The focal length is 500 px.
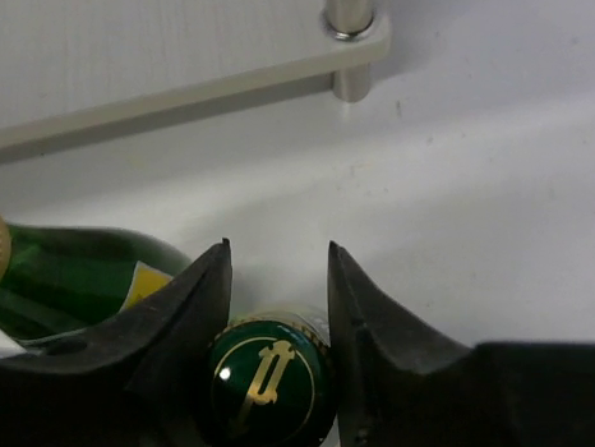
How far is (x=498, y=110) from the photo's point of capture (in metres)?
0.30

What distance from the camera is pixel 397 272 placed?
0.28 metres

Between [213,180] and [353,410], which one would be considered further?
[213,180]

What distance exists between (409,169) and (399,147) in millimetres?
15

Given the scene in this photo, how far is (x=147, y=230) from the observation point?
30.5 cm

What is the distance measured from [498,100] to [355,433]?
27.9 cm

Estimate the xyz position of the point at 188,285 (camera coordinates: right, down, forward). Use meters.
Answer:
(-0.024, 0.013, 0.110)

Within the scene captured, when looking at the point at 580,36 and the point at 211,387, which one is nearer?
the point at 211,387

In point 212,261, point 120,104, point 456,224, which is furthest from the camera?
point 456,224

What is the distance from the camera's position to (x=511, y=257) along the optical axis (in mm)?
279

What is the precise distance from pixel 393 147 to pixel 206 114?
0.403 feet

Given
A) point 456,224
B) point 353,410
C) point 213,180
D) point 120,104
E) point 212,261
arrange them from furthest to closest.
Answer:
point 213,180 → point 456,224 → point 120,104 → point 212,261 → point 353,410

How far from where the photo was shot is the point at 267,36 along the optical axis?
262 mm

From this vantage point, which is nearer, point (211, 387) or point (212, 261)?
point (211, 387)

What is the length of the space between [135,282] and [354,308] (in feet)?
0.33

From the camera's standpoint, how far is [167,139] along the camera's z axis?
12.69 inches

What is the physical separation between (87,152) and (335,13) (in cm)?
18.4

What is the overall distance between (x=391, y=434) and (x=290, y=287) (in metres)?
0.23

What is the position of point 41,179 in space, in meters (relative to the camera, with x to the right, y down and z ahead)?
(-0.166, -0.029, 0.323)

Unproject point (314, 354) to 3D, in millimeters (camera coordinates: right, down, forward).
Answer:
(3, 26, 102)

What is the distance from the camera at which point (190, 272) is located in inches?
4.68

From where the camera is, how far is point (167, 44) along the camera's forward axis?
10.50 inches

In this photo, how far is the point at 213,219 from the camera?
303mm
